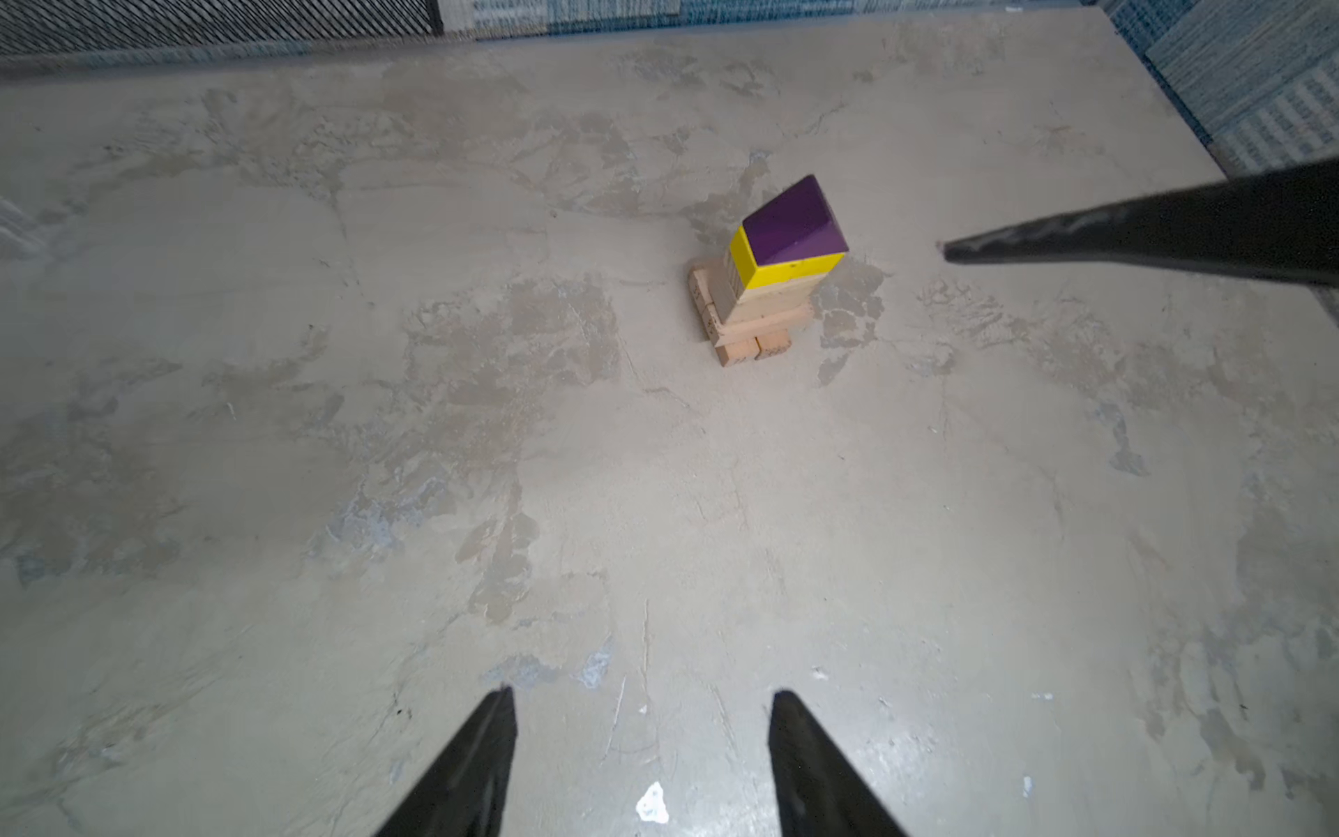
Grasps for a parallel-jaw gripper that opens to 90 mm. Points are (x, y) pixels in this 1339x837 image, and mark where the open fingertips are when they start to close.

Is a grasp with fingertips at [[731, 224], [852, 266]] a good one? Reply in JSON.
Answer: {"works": false, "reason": "slips"}

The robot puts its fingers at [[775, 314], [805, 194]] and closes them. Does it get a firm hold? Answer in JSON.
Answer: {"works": true}

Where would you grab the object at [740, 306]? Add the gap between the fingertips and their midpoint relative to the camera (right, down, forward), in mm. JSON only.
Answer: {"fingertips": [[732, 195], [854, 287]], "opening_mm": 84, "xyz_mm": [84, -86, 265]}

